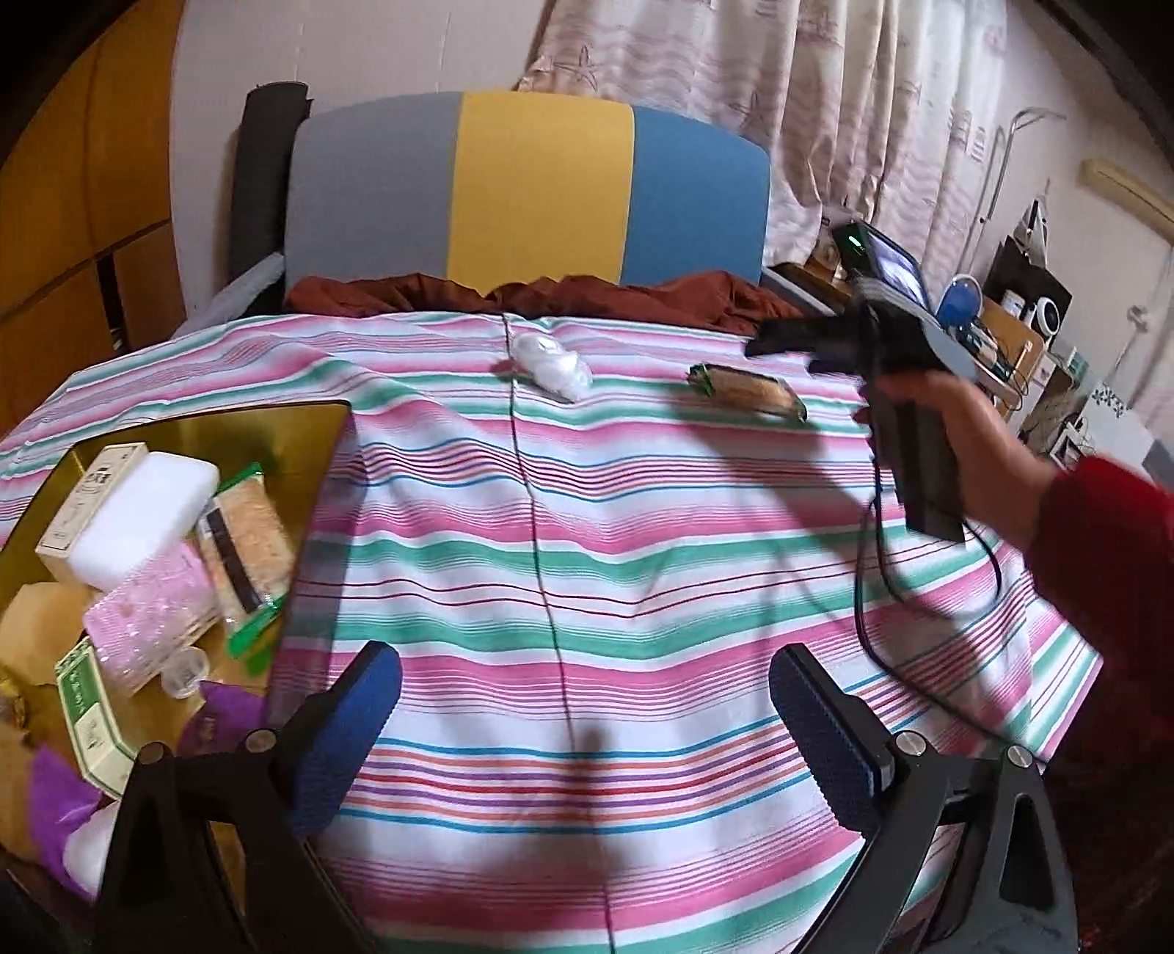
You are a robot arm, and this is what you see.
sensor-to-gold tray at [219, 434] distance - 20.8 centimeters
object length the white crinkled plastic packet at [551, 362] - 7.1 centimeters
d(the rust-red cloth at [587, 293], the gold tray at [219, 434]) - 39.7 centimeters
straight-line distance the white crinkled plastic packet at [551, 362] to the tablecloth at [587, 551] - 16.1 centimeters
